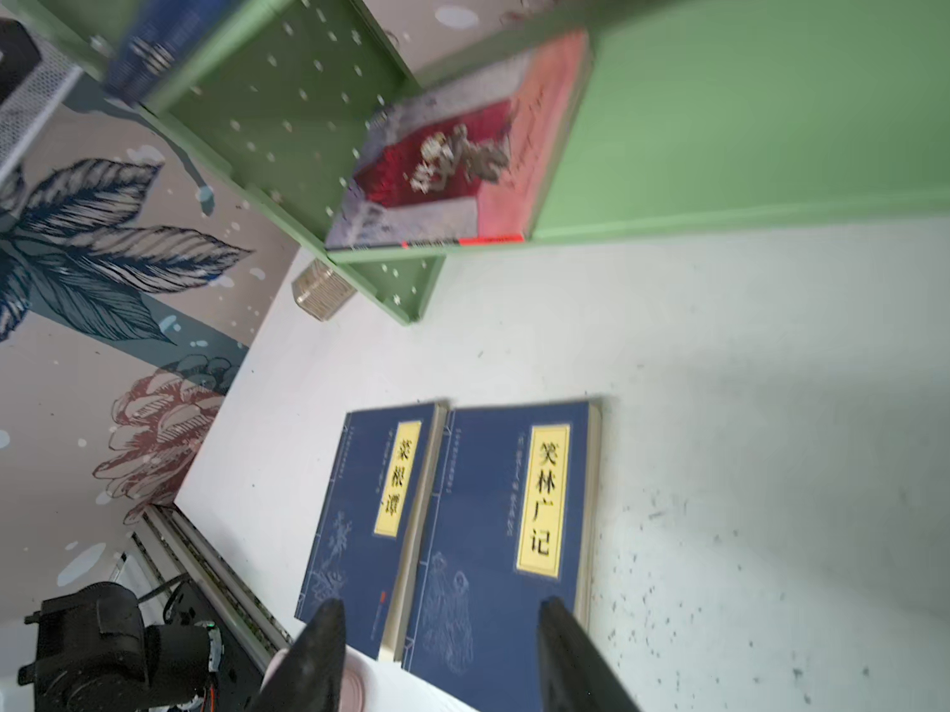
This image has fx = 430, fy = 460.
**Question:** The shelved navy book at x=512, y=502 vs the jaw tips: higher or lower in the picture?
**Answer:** higher

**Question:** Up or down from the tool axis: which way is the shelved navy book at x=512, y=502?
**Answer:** down

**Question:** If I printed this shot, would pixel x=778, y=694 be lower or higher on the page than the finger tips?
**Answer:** lower

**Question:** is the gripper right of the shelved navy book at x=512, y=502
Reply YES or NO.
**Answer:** NO

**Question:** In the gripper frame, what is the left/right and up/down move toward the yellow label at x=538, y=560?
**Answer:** 6.5 centimeters right; 13.7 centimeters down

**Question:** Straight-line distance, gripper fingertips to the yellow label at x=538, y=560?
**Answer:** 20.1 centimeters

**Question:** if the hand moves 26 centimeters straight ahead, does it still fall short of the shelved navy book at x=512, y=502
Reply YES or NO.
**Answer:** NO

